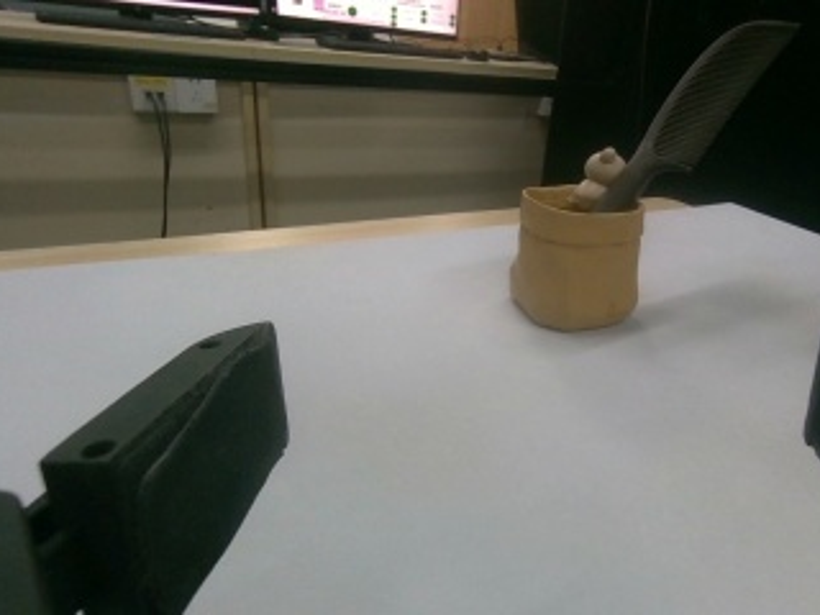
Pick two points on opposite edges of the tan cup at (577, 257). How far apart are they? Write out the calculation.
Actual span ≈ 7.3 cm
Endpoints: (520, 254), (637, 262)
Apparent span = √((637 − 520)² + (262 − 254)²) = 117 px
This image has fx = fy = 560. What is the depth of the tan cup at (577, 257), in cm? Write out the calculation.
Distance from the camera = focal length × actual span / apparent span = 560 × 7.3 / 117 = 34.9 cm
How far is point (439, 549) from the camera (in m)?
0.20
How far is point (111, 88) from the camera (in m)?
1.17
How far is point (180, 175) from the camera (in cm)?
131.6
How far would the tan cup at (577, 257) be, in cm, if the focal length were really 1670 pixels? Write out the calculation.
Distance from the camera = focal length × actual span / apparent span = 1670 × 7.3 / 117 = 104.2 cm
